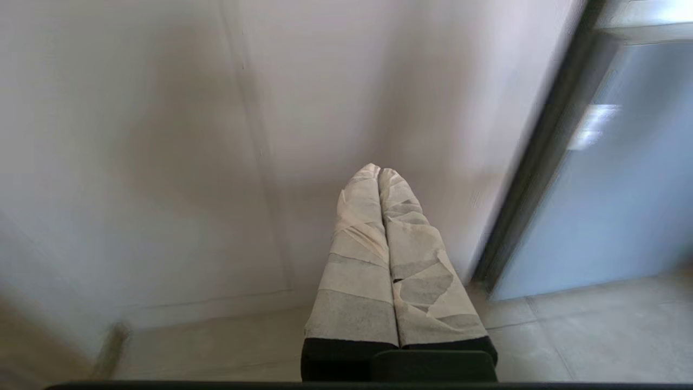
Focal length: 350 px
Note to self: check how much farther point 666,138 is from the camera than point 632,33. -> around 4.9 inches
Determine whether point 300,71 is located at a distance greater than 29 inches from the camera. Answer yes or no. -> no
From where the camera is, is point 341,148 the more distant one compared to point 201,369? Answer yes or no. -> no
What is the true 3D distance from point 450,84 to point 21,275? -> around 34.3 inches
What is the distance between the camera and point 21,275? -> around 27.0 inches
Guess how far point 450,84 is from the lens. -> around 24.5 inches
